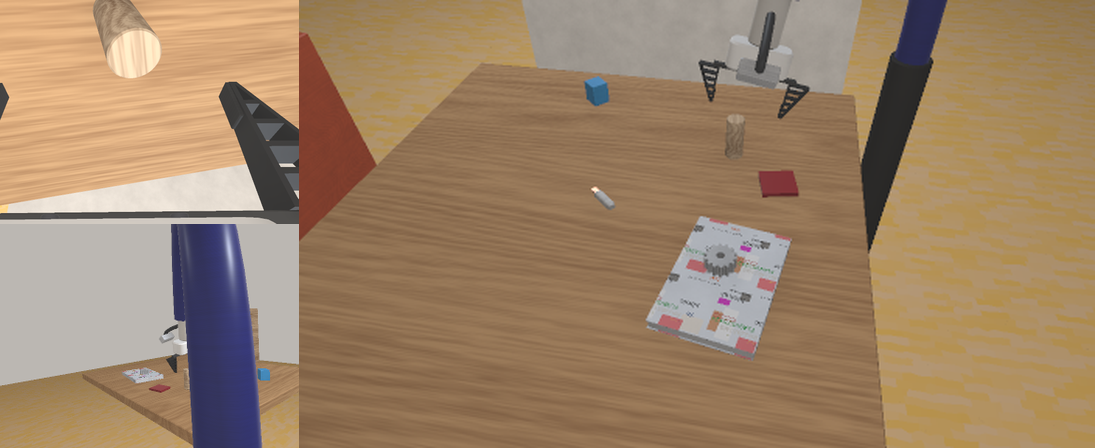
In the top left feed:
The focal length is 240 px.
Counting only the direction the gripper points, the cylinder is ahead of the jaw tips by 2 cm.
